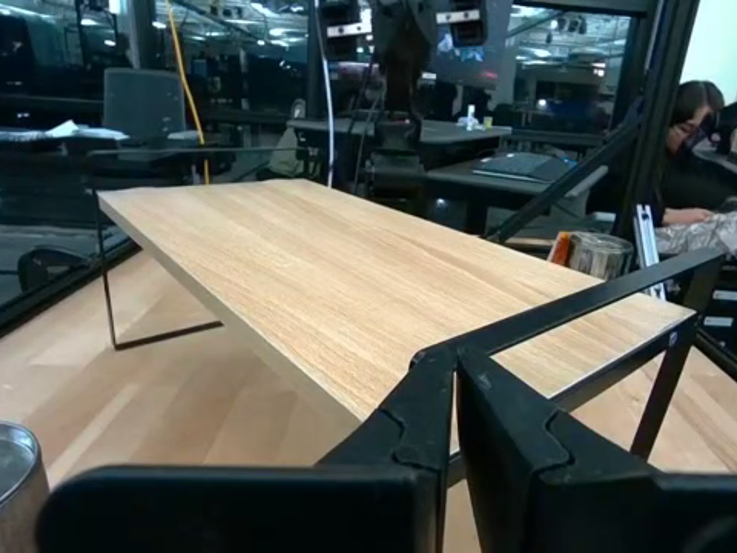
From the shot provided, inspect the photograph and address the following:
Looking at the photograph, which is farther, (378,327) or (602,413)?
(602,413)

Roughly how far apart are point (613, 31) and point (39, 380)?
12.588 ft

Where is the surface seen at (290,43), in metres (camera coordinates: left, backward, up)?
(0.520, -3.422, 1.580)

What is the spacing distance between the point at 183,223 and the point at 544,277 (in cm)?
23.9

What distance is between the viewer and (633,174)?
2.331 ft

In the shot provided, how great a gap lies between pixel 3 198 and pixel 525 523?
4164 millimetres

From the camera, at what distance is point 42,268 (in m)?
0.612

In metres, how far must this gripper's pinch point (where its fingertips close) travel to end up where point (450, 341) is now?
0.064

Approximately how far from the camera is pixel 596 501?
4.3 cm

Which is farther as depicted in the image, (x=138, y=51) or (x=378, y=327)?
(x=138, y=51)

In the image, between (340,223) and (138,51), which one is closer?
(340,223)

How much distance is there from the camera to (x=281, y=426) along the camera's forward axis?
38.4cm

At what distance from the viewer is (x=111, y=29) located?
337.0 centimetres

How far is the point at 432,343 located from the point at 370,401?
49 mm

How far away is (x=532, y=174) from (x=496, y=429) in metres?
1.211

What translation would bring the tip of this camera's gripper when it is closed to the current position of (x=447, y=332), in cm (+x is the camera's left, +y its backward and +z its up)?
(-1.6, -10.2, -0.4)

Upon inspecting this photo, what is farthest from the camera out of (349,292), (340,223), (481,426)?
(340,223)

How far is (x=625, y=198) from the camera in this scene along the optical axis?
73.0 cm

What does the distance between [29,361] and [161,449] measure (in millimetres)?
186

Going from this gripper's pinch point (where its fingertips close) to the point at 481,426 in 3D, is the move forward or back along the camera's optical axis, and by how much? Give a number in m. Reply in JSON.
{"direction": "back", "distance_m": 0.028}

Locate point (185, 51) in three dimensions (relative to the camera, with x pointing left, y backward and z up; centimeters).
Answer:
(122.3, -342.2, 151.0)

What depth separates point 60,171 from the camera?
206.4 centimetres

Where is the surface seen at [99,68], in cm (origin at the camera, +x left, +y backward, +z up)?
(178.7, -343.1, 138.6)

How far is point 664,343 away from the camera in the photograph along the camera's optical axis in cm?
22.5

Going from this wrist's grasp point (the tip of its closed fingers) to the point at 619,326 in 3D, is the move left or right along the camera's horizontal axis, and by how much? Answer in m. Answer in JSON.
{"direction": "right", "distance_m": 0.099}

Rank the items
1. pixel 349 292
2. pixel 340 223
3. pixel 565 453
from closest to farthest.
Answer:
pixel 565 453
pixel 349 292
pixel 340 223

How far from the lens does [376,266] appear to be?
0.286m
